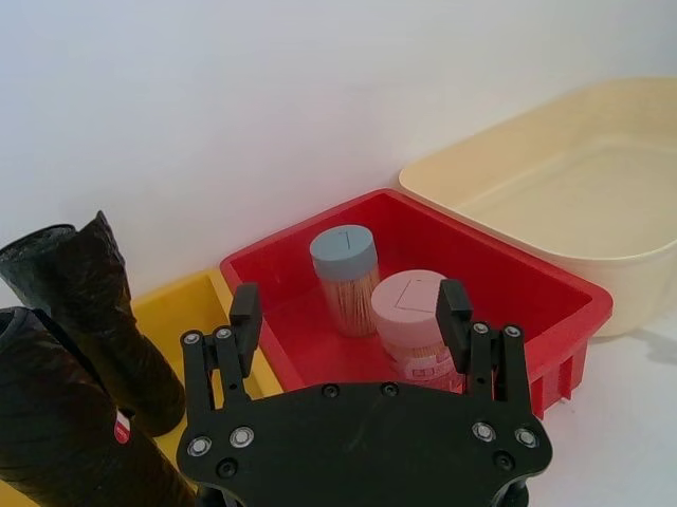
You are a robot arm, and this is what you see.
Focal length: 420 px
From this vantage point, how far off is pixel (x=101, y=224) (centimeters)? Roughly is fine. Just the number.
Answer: 25
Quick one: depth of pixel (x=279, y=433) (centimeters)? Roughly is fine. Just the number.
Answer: 10
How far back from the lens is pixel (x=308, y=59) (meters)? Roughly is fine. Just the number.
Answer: 0.35
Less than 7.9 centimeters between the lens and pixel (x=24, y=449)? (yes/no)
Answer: no
